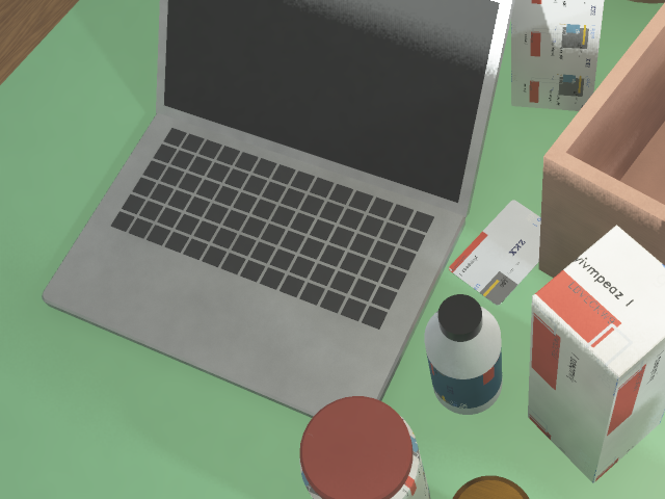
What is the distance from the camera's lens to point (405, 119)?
86.6cm

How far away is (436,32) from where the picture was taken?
2.695ft

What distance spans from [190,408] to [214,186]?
7.93 inches

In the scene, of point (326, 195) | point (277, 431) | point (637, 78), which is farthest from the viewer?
point (326, 195)

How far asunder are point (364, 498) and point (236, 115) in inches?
16.19

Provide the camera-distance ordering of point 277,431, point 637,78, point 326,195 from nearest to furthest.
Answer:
point 637,78 < point 277,431 < point 326,195

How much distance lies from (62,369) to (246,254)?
18.2 centimetres

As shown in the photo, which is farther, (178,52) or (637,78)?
(178,52)

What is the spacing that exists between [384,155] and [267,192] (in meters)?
0.110

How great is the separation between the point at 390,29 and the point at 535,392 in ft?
1.012

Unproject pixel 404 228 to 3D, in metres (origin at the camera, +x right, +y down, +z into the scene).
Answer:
(0.061, -0.018, 0.884)

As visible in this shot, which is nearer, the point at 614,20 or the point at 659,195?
the point at 659,195

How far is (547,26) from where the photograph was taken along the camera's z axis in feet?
2.738

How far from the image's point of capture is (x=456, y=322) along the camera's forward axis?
27.94 inches

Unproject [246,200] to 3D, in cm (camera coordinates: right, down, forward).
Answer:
(-7.5, -4.3, 91.9)

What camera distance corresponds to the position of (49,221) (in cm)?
95.6

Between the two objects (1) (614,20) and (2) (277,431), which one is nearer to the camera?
(2) (277,431)

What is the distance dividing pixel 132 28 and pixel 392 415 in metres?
0.552

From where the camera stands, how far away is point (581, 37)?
2.751 ft

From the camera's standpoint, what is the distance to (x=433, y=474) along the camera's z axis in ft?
2.605

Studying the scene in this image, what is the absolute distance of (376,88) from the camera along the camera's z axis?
866 mm

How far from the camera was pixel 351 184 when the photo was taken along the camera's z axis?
35.89 inches

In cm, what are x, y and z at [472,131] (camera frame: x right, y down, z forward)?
(11.2, -9.5, 84.4)
